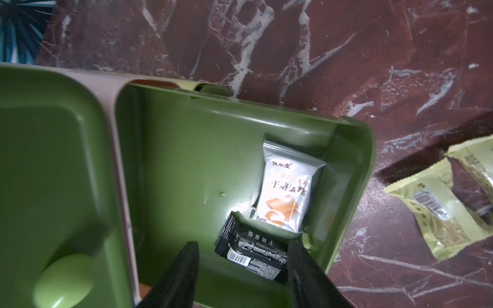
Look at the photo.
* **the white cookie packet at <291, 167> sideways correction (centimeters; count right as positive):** 4
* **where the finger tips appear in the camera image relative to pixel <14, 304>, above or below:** above
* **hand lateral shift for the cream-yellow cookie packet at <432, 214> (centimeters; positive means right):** 18
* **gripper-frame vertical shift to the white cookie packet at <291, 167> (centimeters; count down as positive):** -1
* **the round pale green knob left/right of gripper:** left
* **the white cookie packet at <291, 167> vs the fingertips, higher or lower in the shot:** higher
